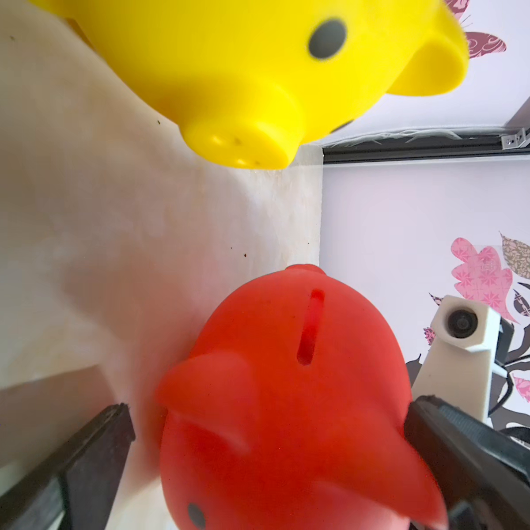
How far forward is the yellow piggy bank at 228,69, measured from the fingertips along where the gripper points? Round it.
About 1 cm

